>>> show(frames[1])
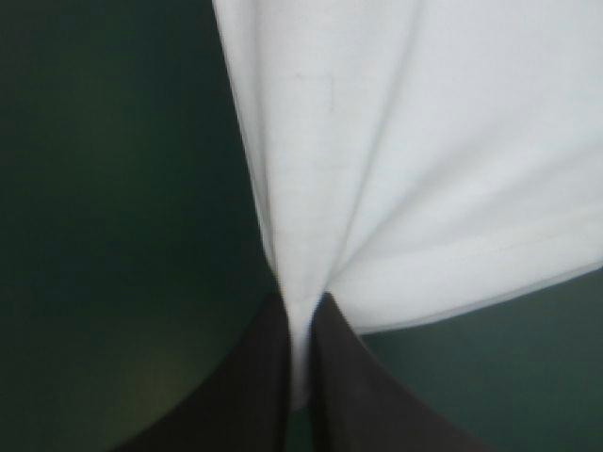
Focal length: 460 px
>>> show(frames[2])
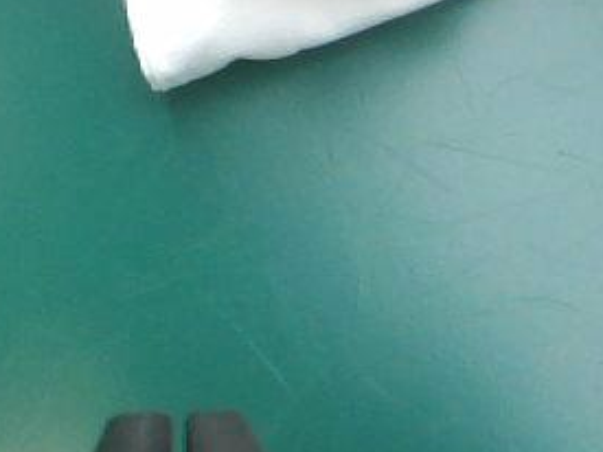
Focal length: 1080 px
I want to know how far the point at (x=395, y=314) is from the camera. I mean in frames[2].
0.32 m.
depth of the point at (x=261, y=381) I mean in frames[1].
0.08 m.
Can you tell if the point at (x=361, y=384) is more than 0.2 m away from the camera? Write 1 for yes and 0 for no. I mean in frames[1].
0
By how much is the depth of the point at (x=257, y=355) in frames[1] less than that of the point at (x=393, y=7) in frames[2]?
0.24 m.
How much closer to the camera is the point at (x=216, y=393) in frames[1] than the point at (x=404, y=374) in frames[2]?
0.25 m.
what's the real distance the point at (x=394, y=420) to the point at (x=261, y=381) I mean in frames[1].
0.02 m.
